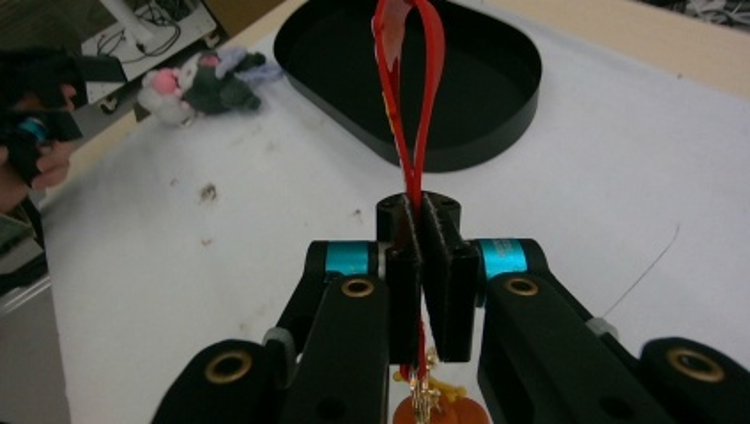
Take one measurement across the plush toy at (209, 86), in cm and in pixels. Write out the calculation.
Real span ≈ 5.9 cm
Edge pixels: (202, 54), (215, 112)
Span in pixels = sqrt((215 - 202)^2 + (112 - 54)^2) = 59 px
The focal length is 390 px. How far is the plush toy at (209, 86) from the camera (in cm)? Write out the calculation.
Distance = focal length * real span / span in pixels = 390 * 5.9 / 59 = 39.0 cm
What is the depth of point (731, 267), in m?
0.210
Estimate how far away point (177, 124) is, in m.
0.431
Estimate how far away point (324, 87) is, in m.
0.392
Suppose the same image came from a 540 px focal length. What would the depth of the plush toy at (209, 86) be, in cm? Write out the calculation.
Distance = focal length * real span / span in pixels = 540 * 5.9 / 59 = 54.0 cm
